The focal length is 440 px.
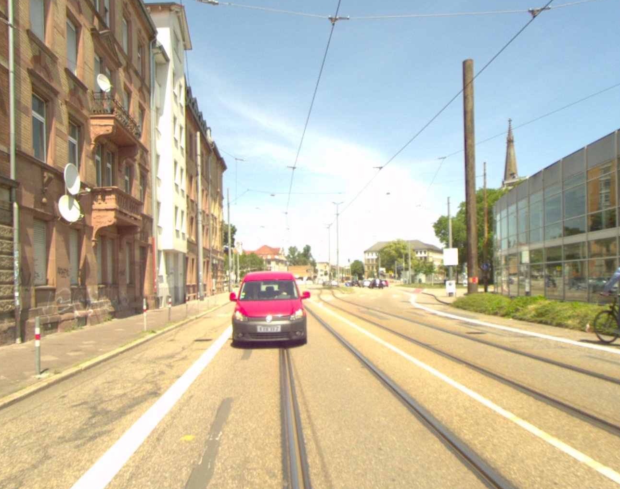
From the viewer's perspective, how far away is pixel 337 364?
27.6 ft

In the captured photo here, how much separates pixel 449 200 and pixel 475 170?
40.7 feet

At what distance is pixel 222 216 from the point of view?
52.1 metres

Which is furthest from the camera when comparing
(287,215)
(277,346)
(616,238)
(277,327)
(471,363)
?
(287,215)

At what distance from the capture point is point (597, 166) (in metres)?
20.1

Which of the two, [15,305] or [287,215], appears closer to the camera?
[15,305]

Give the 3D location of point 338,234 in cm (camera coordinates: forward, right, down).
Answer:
(7391, 410, -133)

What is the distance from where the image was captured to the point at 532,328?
1408cm

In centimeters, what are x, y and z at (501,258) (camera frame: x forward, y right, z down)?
(3241, 1329, 114)

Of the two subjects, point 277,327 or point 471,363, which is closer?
point 471,363

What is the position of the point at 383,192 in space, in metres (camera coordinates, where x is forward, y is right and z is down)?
(43.48, 6.68, -4.86)

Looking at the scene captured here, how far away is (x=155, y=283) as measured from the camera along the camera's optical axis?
74.2ft

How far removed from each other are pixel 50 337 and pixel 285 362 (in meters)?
7.49

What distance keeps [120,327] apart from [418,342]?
10.4 metres

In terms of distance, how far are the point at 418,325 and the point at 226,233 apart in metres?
47.6

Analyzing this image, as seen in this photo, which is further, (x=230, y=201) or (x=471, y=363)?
(x=230, y=201)

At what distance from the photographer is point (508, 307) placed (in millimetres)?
17188

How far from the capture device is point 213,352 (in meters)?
10.2

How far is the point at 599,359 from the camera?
28.6ft

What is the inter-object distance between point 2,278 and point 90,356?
297cm

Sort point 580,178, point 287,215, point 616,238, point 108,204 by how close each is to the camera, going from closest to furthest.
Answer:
point 108,204 → point 616,238 → point 580,178 → point 287,215

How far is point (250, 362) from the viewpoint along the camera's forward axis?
8768mm

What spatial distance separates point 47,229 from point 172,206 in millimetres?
12730
